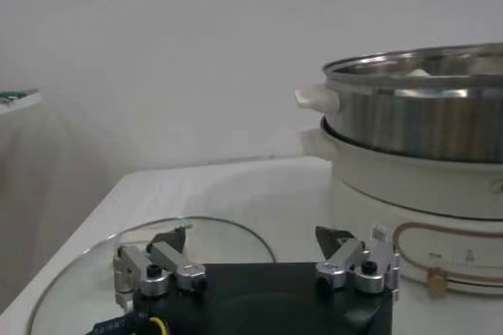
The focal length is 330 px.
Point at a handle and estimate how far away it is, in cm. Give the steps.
Position in the image: (316, 98)
Edge pixels: (296, 98), (338, 98)
Size in pixels = 338 - 296 = 42 px
Physical size: about 4.8 cm
Depth = focal length * physical size / size in pixels = 330 * 4.8 / 42 = 37.7 cm
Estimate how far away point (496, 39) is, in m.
0.618
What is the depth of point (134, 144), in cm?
74.5
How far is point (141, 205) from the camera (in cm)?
59.3
